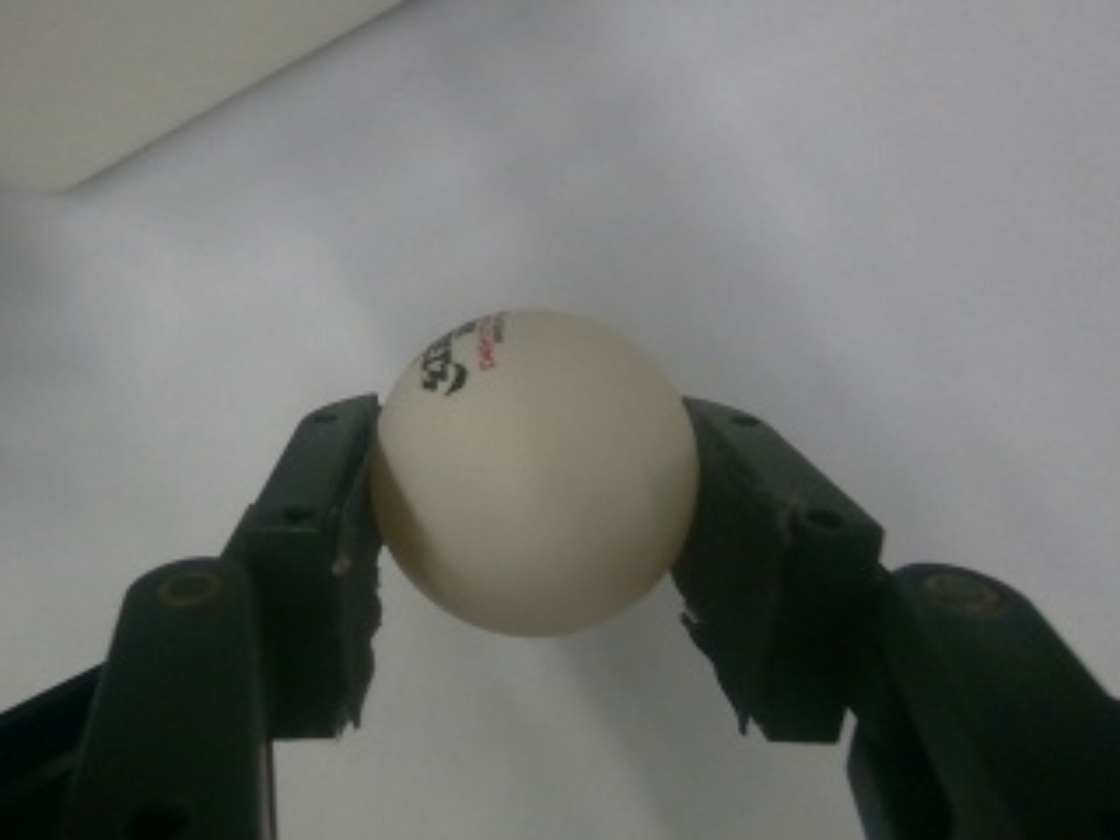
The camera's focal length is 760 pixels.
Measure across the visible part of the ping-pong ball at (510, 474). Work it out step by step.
Physical span ≈ 3.3 cm
Edges: (372, 474), (698, 474)
Span in pixels = 698 - 372 = 326 px
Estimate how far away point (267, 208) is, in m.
0.200
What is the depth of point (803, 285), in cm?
20.0
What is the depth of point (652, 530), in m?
0.073
